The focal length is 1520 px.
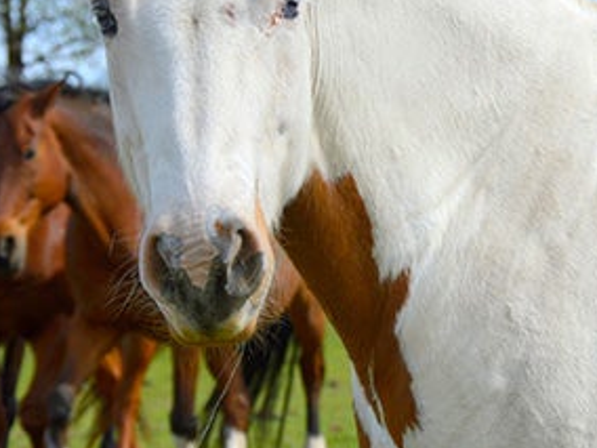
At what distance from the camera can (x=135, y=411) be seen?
37.9 feet

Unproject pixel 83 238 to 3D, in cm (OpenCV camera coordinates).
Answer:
(-142, 10, 1005)

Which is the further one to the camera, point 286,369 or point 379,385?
point 286,369

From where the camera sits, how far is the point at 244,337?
9.43 feet

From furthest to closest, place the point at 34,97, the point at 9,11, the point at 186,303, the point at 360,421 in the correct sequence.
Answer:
the point at 9,11 → the point at 34,97 → the point at 360,421 → the point at 186,303

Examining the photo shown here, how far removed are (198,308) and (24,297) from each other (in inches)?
331

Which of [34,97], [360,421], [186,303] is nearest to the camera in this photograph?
[186,303]

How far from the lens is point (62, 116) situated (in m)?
10.5

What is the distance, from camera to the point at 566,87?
3208 millimetres

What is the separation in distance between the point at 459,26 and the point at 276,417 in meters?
8.14

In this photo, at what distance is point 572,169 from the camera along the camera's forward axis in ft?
10.2

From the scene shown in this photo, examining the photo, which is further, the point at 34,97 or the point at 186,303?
the point at 34,97

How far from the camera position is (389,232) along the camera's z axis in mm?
3146

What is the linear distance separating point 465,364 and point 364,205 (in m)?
0.40

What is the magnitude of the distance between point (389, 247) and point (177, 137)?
1.90 feet

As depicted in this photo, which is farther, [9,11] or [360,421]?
[9,11]

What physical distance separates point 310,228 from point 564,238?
531mm

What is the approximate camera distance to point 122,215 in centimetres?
1013

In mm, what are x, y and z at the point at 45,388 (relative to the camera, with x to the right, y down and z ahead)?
(-1693, 1095, 10184)

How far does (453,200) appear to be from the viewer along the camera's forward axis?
10.3ft

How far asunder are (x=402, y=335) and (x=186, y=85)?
708mm

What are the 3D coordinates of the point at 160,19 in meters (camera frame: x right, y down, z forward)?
(-0.26, -0.39, 2.87)

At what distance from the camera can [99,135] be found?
10418 mm
